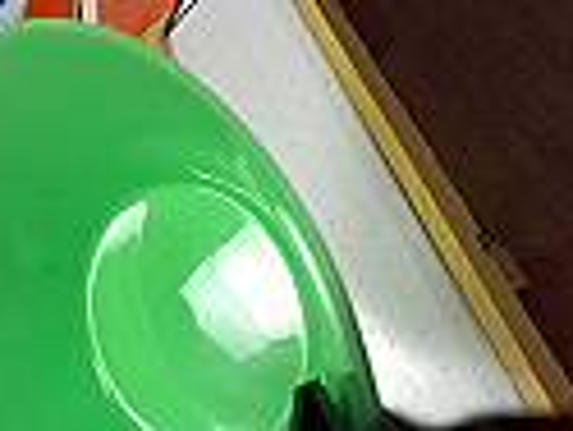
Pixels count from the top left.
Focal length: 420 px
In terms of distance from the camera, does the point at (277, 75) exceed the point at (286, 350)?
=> Yes.
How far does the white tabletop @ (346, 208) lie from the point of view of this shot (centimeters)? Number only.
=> 31.7
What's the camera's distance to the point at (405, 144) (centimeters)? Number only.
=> 29.1
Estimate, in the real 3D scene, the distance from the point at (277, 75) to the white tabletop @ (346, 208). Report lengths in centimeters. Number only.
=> 13.2
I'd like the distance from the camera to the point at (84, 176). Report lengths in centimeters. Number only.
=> 16.5
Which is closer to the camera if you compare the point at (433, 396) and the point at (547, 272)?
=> point at (433, 396)
